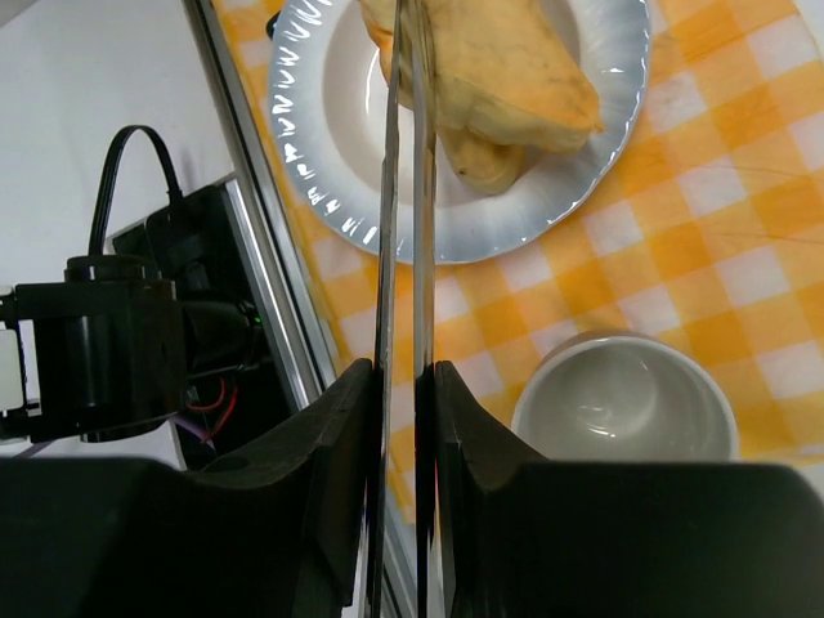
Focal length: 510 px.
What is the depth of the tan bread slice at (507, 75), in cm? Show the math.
True size: about 5.9 cm
Edge pixels: (437, 75), (583, 75)
Size in the image = 583 - 437 = 146 px
Distance = focal length * true size / size in the image = 510 * 5.9 / 146 = 20.6 cm
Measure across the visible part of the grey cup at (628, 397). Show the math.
True size: about 7.2 cm
Edge pixels: (520, 397), (725, 397)
Size in the image = 725 - 520 = 205 px
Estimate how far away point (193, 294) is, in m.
0.332
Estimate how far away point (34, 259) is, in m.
0.403
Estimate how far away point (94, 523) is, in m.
0.031
